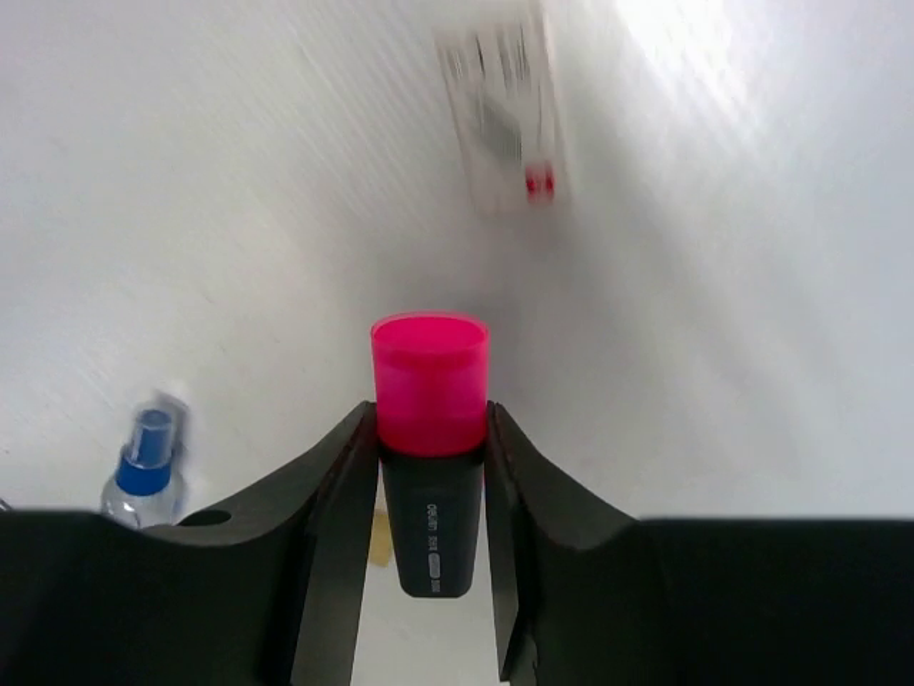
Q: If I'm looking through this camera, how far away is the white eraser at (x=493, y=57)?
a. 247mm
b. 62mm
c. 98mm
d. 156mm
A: d
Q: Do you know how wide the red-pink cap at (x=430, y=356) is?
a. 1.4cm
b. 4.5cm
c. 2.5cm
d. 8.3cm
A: c
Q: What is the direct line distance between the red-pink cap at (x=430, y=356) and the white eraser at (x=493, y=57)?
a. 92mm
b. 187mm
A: a
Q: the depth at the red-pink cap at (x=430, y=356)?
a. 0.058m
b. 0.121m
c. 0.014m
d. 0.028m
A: b
